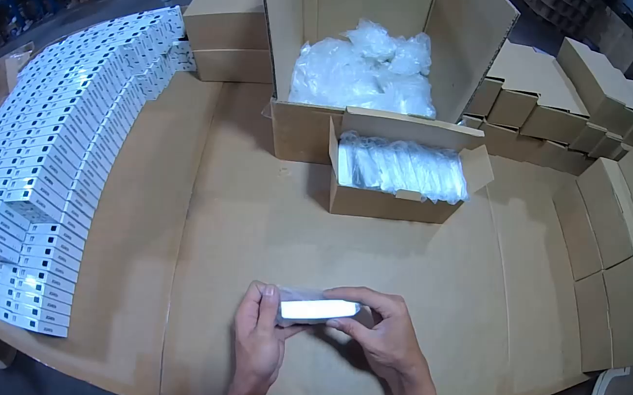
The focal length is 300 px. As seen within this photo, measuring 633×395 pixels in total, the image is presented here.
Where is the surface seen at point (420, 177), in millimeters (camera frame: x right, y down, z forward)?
(162, -33, 449)

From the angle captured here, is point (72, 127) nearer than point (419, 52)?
Yes

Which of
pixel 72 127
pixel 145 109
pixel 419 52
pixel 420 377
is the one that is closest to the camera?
pixel 420 377

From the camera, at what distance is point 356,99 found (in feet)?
1.82

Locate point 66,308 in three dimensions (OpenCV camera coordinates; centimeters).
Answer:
(-44.2, 18.8, 36.7)

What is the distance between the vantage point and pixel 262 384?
0.29 metres

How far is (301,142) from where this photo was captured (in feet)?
1.61

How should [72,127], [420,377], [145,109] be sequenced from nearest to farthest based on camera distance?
[420,377] < [72,127] < [145,109]

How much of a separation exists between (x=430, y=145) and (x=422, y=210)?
116 millimetres

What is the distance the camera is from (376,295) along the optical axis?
1.068 feet

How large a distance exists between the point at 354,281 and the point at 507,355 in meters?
0.34

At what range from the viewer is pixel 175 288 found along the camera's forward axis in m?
0.43

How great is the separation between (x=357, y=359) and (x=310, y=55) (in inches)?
21.26

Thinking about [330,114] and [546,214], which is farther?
[546,214]

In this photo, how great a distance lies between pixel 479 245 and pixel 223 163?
512mm

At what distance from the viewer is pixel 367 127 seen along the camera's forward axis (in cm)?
43.7

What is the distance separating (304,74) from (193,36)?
0.846 feet

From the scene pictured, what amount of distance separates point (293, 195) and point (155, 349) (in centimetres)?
35.1

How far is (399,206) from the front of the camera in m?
0.51

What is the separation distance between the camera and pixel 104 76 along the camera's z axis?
0.45 meters

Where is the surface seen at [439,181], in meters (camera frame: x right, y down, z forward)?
(0.195, -0.028, 0.447)

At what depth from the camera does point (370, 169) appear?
44.7 cm
